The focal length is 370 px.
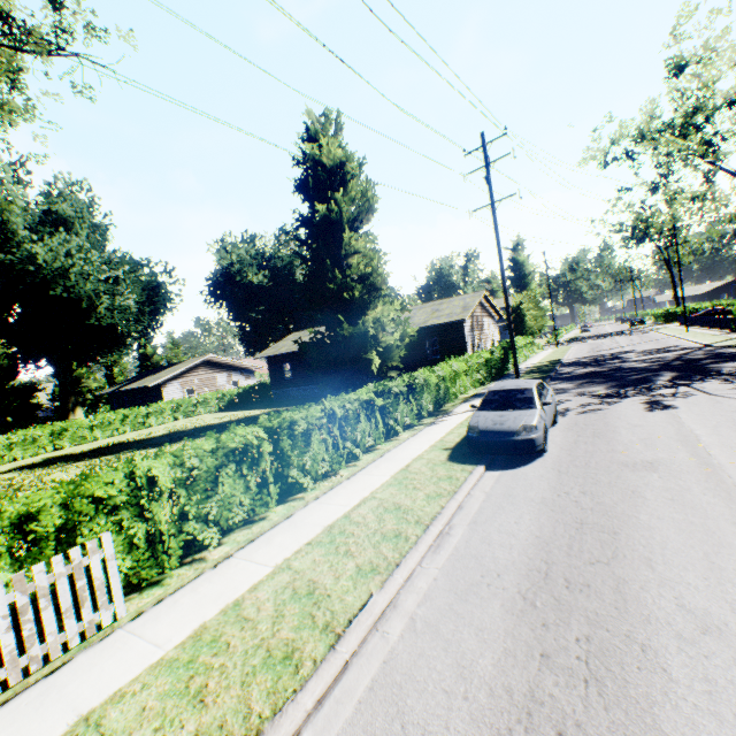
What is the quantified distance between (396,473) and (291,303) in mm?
42649

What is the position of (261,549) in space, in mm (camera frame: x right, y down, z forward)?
(-1917, 3265, 6633)

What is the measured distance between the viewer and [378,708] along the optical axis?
11.3 ft

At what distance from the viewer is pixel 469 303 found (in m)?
27.8

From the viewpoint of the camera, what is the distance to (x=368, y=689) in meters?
3.65

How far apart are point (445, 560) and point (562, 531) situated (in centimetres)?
194

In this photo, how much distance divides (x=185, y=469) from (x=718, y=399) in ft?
50.5

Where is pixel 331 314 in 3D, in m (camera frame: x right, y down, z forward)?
(-2.50, -3.70, 25.44)

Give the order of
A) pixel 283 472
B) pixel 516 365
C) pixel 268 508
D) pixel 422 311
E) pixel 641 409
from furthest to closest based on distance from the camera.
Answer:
1. pixel 422 311
2. pixel 516 365
3. pixel 641 409
4. pixel 283 472
5. pixel 268 508

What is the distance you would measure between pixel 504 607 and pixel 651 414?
9.98m

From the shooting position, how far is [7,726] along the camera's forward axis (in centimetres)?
377

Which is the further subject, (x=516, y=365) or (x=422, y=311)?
(x=422, y=311)

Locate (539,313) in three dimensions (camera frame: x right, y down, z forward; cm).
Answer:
(1856, -590, 3972)

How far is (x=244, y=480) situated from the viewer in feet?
26.0

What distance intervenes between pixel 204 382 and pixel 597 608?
40099 mm

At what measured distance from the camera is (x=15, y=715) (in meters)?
3.88

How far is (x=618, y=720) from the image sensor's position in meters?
2.99

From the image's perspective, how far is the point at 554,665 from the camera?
3.57 meters

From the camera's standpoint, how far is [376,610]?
4598mm

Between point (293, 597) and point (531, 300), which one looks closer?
point (293, 597)

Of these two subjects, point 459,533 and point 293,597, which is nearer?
point 293,597

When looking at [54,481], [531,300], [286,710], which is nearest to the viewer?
[286,710]

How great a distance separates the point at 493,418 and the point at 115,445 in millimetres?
23992
